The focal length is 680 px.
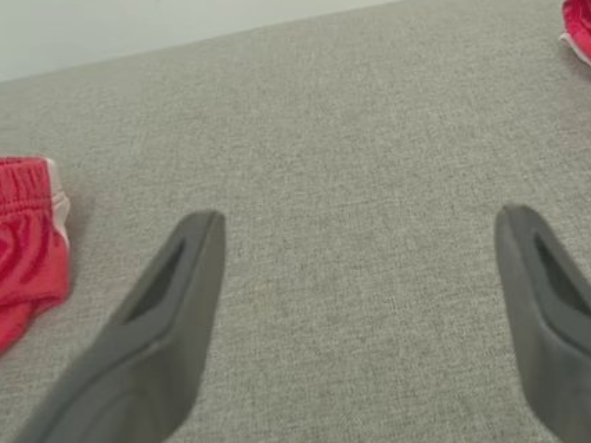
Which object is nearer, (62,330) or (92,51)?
(62,330)

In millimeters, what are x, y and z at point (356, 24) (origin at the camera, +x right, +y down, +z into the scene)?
(39, -127, 429)

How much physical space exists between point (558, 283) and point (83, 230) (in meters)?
0.234

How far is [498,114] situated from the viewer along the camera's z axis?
29.3cm

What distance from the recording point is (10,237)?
25.3 centimetres

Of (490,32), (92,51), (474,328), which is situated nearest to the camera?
(474,328)

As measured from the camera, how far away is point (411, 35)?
1.275 ft

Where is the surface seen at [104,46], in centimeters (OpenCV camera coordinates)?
(-17.7, -16.6, 65.9)

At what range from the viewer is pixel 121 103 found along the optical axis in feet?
1.285

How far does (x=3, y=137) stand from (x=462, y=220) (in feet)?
0.862

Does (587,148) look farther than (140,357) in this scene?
Yes

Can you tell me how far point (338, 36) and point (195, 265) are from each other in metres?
0.344

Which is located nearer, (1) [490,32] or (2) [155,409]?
(2) [155,409]

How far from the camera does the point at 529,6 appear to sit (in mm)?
392

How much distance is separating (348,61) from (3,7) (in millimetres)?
409

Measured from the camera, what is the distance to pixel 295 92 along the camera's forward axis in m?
0.352

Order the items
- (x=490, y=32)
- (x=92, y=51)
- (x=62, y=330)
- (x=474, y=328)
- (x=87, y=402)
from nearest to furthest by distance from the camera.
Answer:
(x=87, y=402)
(x=474, y=328)
(x=62, y=330)
(x=490, y=32)
(x=92, y=51)

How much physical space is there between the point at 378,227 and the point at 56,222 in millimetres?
121

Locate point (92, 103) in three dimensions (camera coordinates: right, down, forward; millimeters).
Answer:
(-116, -69, 407)

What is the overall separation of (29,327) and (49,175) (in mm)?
56

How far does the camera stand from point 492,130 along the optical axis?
283mm

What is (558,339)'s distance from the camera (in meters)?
0.081

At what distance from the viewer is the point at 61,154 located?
13.83 inches
